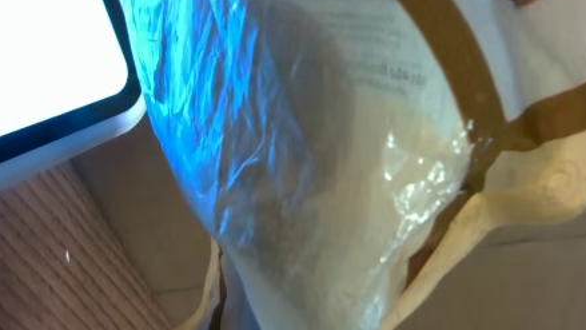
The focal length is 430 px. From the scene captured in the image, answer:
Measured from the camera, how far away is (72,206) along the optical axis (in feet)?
0.790

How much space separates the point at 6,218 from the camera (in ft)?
0.663

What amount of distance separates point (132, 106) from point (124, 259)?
0.147m

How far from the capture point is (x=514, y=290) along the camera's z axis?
0.277 m

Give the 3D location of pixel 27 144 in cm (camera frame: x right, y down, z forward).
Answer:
(-7.4, -0.5, 12.8)

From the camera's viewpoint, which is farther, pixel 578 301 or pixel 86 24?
pixel 578 301

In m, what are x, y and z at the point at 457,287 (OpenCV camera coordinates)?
(0.112, 0.083, 0.281)

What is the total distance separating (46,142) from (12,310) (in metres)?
0.107

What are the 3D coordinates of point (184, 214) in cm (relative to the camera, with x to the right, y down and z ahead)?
(-6.7, 3.1, 27.7)

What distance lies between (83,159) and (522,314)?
0.299 meters

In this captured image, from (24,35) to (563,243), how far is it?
28.5 centimetres

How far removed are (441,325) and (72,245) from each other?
24.4 cm

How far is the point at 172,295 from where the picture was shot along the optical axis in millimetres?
306

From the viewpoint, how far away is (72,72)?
0.141 meters

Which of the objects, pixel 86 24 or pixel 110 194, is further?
pixel 110 194

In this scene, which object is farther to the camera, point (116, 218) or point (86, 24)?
point (116, 218)

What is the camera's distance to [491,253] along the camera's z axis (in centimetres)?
26.3

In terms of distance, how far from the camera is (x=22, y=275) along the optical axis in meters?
0.204

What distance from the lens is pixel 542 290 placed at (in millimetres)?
273

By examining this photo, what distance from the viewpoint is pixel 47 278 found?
0.217 m
